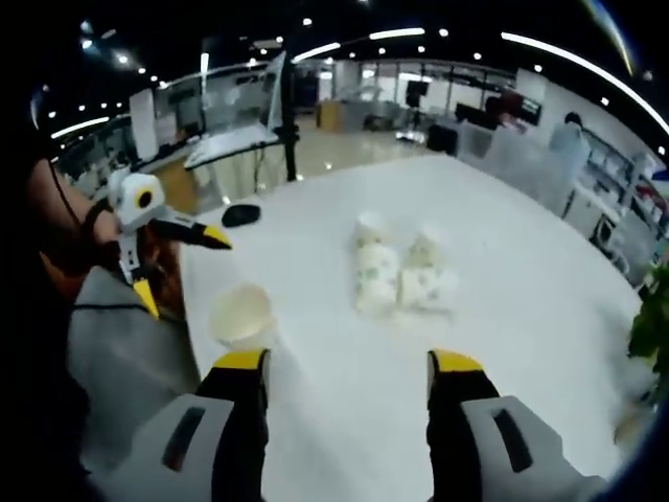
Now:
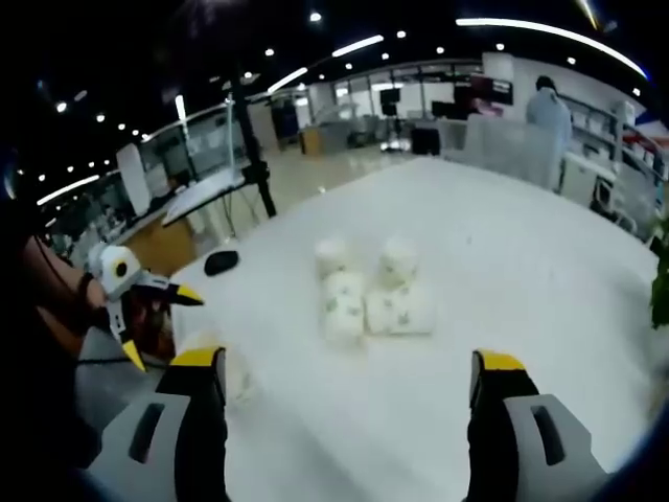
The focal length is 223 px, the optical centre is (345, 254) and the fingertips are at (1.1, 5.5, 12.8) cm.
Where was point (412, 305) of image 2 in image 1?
[442, 285]
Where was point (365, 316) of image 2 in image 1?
[399, 287]
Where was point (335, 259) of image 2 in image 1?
[374, 231]
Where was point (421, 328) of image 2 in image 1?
[445, 308]
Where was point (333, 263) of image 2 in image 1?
[372, 234]
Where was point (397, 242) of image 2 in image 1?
[430, 228]
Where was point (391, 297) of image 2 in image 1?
[425, 275]
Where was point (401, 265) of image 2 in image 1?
[436, 248]
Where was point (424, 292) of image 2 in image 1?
[453, 277]
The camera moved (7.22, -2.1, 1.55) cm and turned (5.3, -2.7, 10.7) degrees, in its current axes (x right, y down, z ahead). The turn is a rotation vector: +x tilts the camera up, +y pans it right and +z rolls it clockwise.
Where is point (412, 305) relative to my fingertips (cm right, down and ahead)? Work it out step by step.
Same point in image 1: (442, 285)
Lens distortion: too large to triangulate
Depth by eye ≈ 24.9 cm
Right of the camera ≈ 7.8 cm
Down from the camera ≈ 6.0 cm
Offset = (right, down, depth) - fingertips = (7.8, 6.0, 24.9) - (1.1, 5.5, 12.8) = (6.7, 0.5, 12.1) cm
Between the fingers? no
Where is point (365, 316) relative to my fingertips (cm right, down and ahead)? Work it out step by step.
Same point in image 1: (399, 287)
Lens distortion: small
Corrected for the turn = (399, 287) rotated by (-5.3, 2.7, -10.7) degrees = (419, 297)
Disparity in x = 419 - 365 = 54 px
Pixels from centre = 419 - 345 = 74 px
Depth = (focal length × move right - pixels from centre × move ahead) / disparity = (223 × 7.22 - 74 × 1.55) / 54 = (1610.06 - 114.7) / 54 = 1495.36 / 54 = 27.7 cm
Right of the camera ≈ 2.6 cm
Down from the camera ≈ 7.9 cm
Offset = (right, down, depth) - fingertips = (2.6, 7.9, 27.7) - (1.1, 5.5, 12.8) = (1.5, 2.4, 14.9) cm
Between the fingers? no
